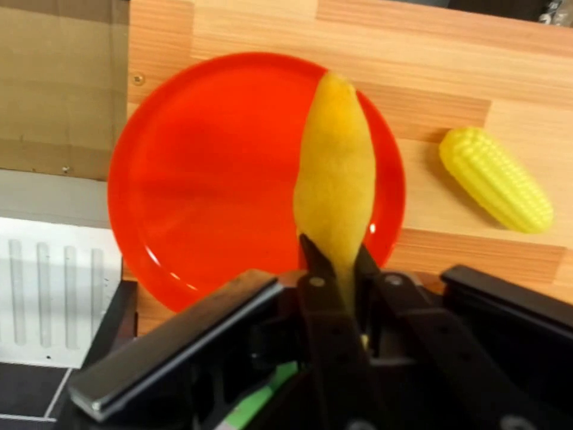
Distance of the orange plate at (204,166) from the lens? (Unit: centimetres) It's about 28.5cm away.
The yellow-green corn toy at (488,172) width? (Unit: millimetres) Just about 33mm.
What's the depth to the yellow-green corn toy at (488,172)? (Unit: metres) Maybe 0.263m.
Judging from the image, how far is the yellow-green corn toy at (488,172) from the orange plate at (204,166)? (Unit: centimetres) I get 17.5cm.
